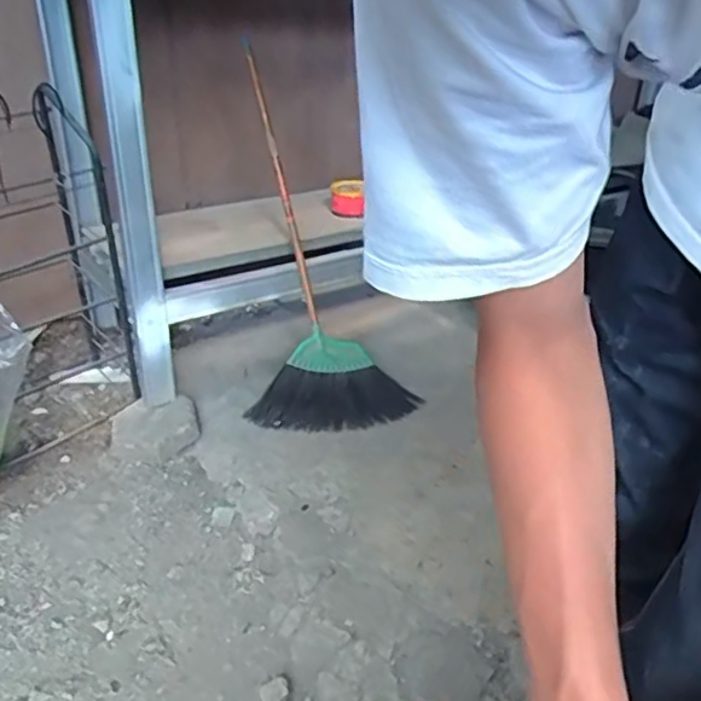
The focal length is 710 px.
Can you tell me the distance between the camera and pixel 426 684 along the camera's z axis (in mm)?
1118

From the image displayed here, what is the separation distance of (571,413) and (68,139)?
1.45 meters

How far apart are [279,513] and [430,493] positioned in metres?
0.32

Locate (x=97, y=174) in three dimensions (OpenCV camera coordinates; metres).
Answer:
(-0.587, -0.408, 1.650)

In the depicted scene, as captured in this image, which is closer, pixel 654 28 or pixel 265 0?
pixel 654 28

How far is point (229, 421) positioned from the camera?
67.22 inches

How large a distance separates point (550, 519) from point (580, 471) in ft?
0.11

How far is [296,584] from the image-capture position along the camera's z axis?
4.305ft

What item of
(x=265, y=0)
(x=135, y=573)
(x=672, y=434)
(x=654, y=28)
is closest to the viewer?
(x=654, y=28)

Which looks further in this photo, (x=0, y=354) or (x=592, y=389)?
(x=0, y=354)

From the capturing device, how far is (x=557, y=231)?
1.072ft

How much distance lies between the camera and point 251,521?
1.46 m

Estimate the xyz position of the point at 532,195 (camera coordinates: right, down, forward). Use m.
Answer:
(0.079, -0.067, 0.309)

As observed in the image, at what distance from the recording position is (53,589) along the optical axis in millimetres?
1336

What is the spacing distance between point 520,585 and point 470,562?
989 millimetres

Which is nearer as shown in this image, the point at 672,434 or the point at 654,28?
the point at 654,28

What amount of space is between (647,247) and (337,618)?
90.1cm

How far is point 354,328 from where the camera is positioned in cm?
205.3

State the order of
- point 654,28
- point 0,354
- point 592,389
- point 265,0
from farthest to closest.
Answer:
1. point 265,0
2. point 0,354
3. point 592,389
4. point 654,28

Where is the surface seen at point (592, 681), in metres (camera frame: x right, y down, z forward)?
(0.119, 0.162, 0.348)

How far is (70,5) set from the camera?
60.53 inches

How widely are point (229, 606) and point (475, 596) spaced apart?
0.45 meters

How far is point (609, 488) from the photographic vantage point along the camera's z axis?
398mm
